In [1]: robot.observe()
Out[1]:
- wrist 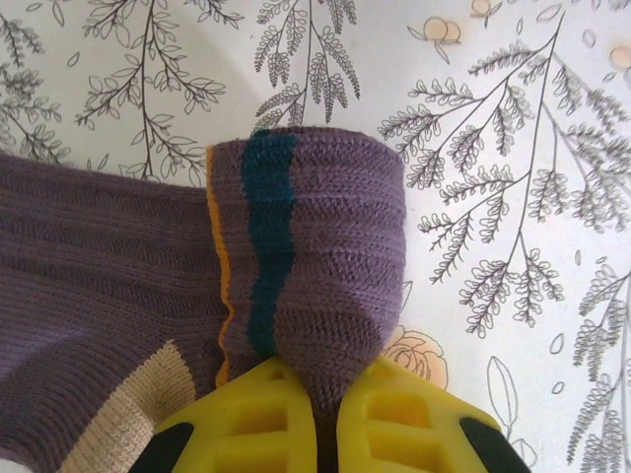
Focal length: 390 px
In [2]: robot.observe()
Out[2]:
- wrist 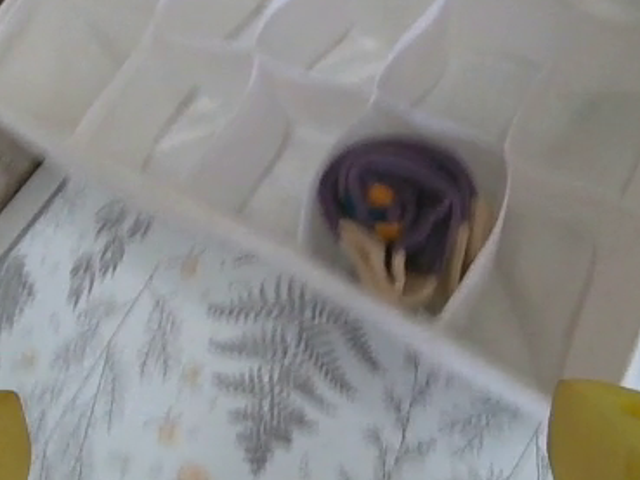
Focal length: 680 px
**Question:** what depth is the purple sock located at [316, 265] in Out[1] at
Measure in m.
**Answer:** 0.07 m

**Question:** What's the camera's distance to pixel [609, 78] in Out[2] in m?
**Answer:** 0.37 m

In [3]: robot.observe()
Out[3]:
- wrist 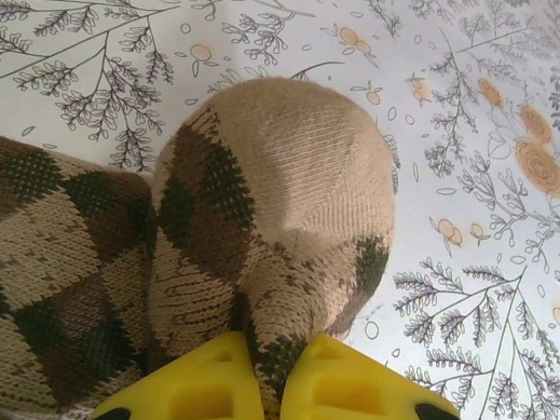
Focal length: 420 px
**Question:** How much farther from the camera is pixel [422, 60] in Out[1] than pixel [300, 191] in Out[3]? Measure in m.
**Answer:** 0.05 m

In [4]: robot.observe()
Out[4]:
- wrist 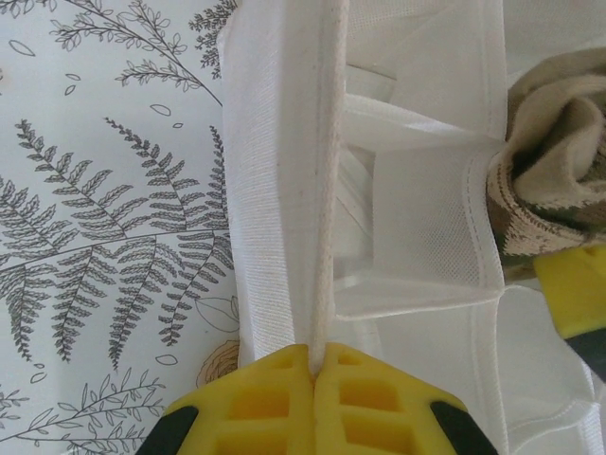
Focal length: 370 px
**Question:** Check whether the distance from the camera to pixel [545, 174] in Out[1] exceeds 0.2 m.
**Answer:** no

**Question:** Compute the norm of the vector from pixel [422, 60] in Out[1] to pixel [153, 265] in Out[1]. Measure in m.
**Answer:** 0.11 m

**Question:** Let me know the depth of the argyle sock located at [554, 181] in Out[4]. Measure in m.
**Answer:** 0.11 m

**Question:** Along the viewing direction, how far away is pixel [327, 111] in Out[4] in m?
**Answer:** 0.09 m

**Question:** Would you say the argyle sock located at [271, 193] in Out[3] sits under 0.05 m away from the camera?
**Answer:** no

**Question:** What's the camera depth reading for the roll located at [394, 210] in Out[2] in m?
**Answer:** 0.28 m

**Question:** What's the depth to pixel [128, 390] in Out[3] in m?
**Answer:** 0.07 m

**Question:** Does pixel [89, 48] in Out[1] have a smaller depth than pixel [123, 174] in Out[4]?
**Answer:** yes

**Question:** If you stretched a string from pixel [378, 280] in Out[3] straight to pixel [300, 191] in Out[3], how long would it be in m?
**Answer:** 0.03 m

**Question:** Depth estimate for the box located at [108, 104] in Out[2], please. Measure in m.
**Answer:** 0.32 m

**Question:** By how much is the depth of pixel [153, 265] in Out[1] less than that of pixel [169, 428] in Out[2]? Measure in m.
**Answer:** 0.26 m

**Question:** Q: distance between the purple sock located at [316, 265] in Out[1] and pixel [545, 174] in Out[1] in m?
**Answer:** 0.10 m

